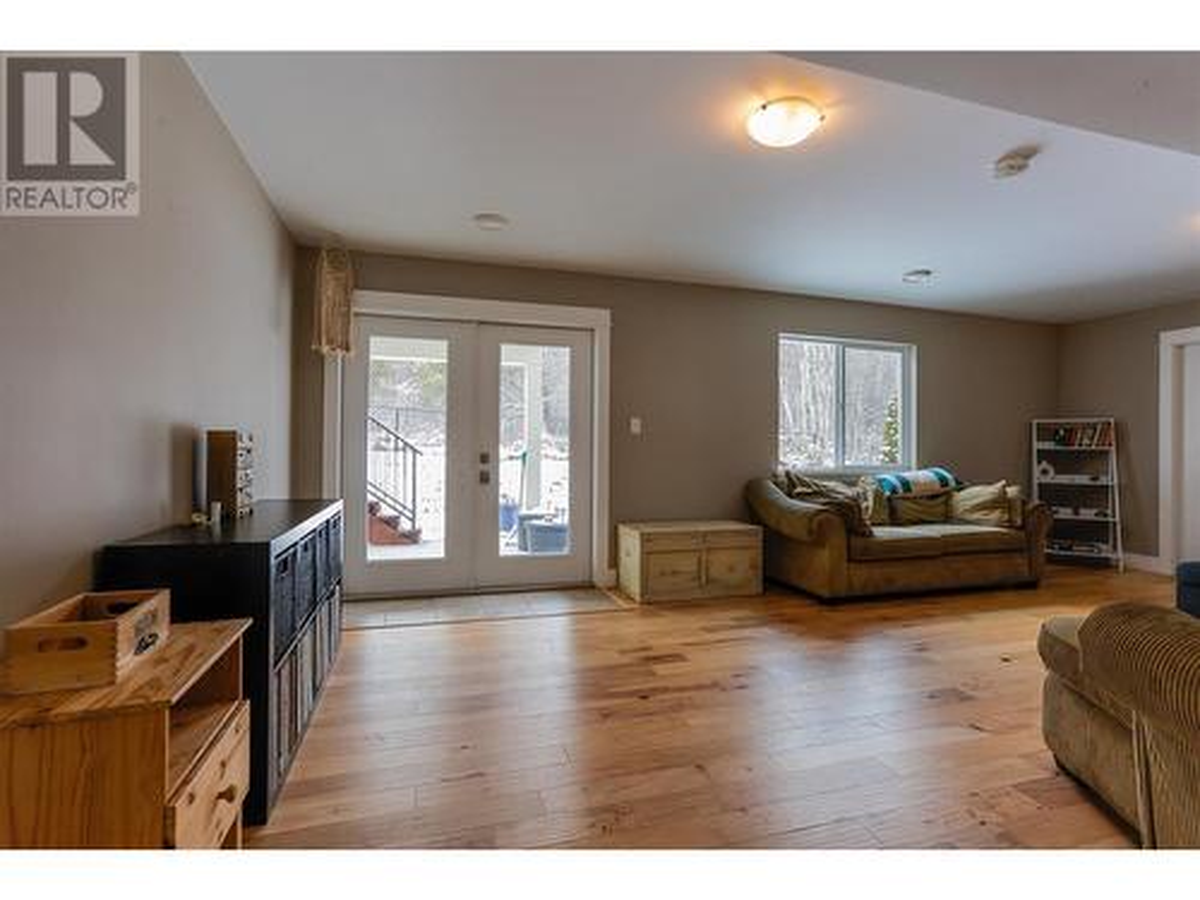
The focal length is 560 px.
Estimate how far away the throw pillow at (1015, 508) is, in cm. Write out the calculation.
Edge pixels: (1015, 484), (1013, 527)
Real size ~ 32.2 cm
Size in pixels = sqrt((1015 - 1013)**2 + (527 - 484)**2) = 43 px
Distance = focal length * real size / size in pixels = 560 * 32.2 / 43 = 419.3 cm
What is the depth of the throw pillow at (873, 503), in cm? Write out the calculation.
Edge pixels: (872, 475), (878, 525)
Real size ~ 39.0 cm
Size in pixels = sqrt((878 - 872)**2 + (525 - 475)**2) = 50 px
Distance = focal length * real size / size in pixels = 560 * 39.0 / 50 = 436.8 cm
